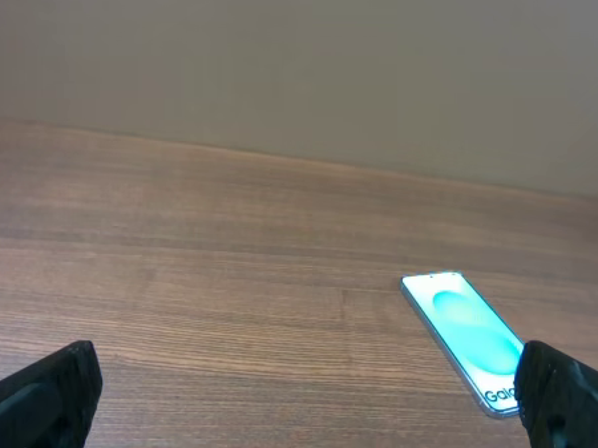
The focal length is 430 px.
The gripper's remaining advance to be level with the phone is 19.1 cm.
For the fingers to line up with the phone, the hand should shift 13.5 cm to the right.
